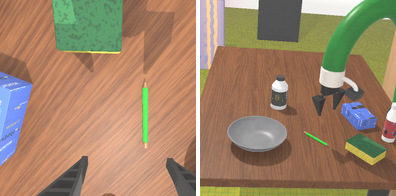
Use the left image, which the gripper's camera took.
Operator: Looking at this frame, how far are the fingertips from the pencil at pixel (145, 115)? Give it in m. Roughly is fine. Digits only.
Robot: 0.09
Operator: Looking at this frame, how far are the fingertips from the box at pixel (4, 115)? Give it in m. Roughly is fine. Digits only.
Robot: 0.15
